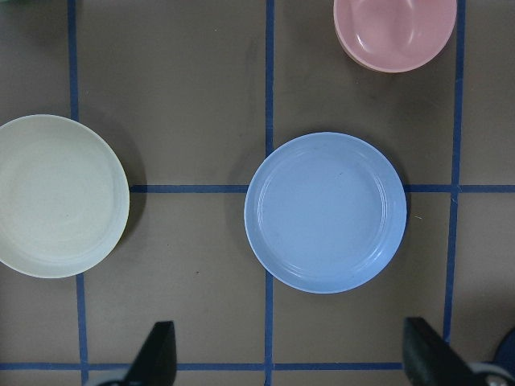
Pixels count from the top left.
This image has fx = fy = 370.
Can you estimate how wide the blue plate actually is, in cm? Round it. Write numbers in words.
Twenty centimetres.
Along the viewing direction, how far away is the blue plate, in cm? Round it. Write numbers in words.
Forty-eight centimetres.
